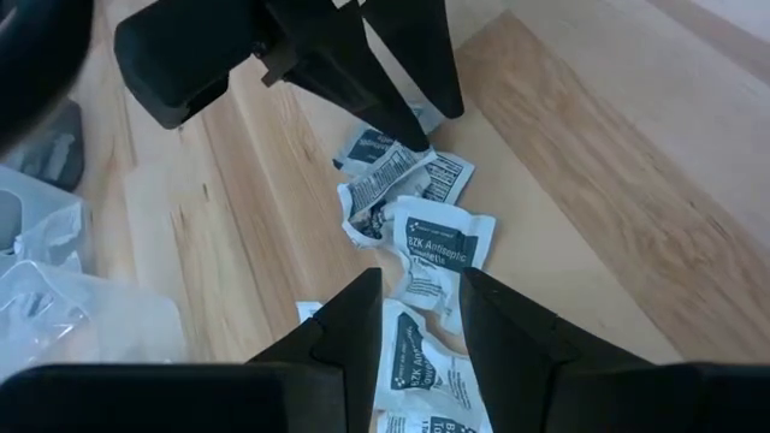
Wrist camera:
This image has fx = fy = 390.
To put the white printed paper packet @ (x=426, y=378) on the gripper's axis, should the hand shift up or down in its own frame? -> Down
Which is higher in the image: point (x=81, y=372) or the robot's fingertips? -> The robot's fingertips
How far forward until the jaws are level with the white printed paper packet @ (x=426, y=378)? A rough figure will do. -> About 4 cm
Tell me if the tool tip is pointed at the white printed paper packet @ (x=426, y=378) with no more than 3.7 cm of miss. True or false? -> False
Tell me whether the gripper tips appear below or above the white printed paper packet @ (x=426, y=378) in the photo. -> Above
